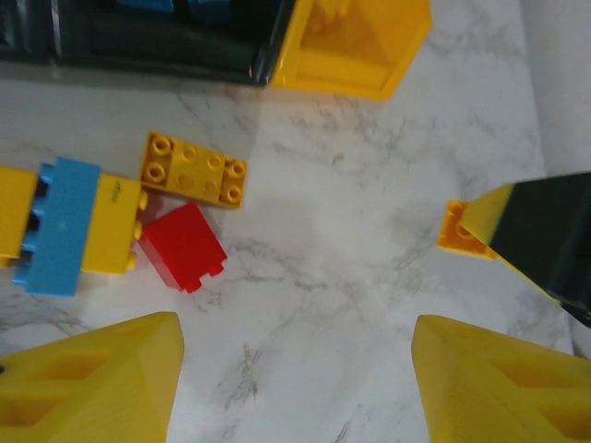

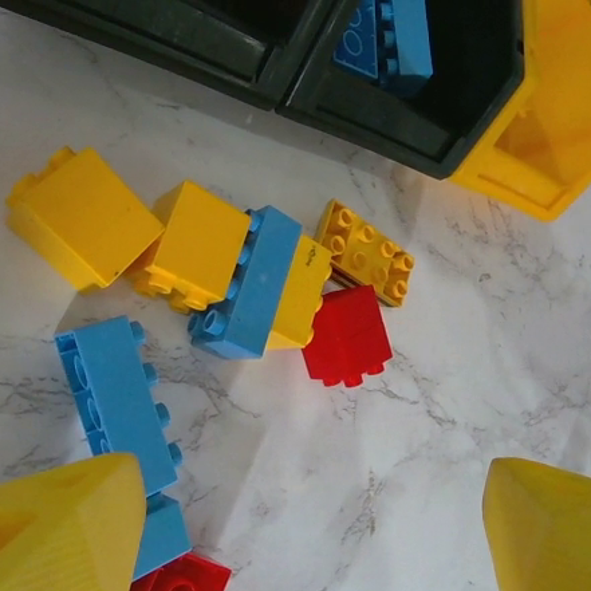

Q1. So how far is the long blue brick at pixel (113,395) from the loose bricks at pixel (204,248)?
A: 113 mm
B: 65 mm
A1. B

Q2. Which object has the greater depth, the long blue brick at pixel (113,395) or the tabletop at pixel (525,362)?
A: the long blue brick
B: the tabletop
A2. B

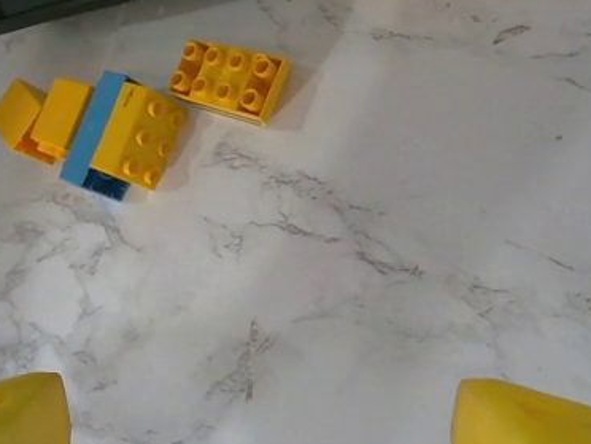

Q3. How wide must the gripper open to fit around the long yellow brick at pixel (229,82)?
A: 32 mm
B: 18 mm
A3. A

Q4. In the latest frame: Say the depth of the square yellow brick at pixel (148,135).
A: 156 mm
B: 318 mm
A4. B

